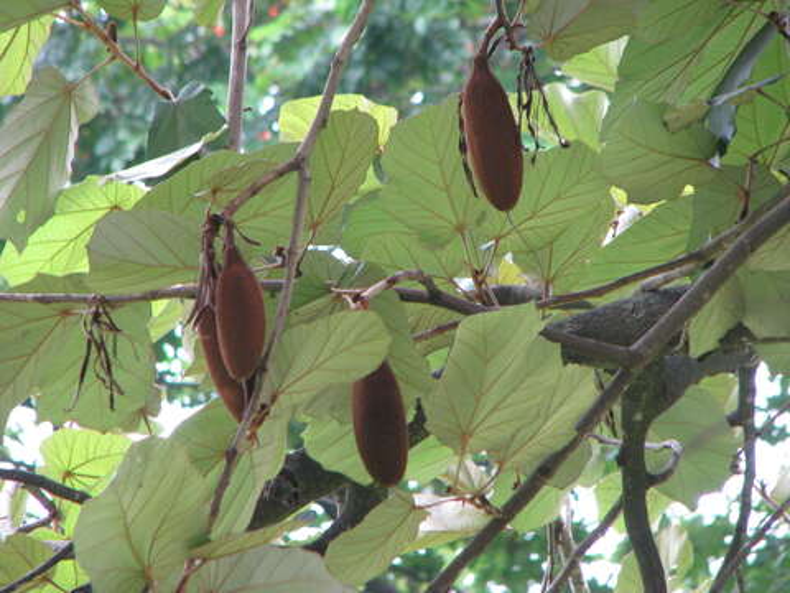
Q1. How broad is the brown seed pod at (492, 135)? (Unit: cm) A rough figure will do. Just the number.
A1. 4

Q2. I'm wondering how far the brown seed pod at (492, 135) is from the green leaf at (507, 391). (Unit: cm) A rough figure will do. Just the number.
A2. 19

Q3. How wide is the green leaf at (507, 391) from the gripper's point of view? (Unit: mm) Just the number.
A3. 111

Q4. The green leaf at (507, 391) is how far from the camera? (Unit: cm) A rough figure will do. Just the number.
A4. 125

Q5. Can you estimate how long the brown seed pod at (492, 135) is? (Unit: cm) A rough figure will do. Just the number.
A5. 11

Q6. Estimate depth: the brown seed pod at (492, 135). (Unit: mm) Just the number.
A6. 1181

